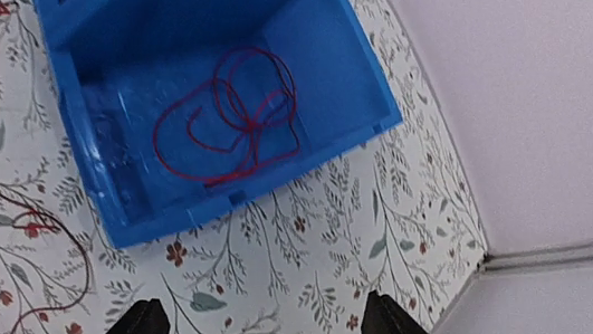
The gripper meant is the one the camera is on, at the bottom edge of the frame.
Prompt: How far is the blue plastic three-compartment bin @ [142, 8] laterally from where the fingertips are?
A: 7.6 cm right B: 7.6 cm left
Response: B

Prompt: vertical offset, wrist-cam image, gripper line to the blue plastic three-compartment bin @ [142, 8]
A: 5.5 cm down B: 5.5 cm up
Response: B

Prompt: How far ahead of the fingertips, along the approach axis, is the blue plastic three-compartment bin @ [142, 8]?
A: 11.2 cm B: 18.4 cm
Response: B

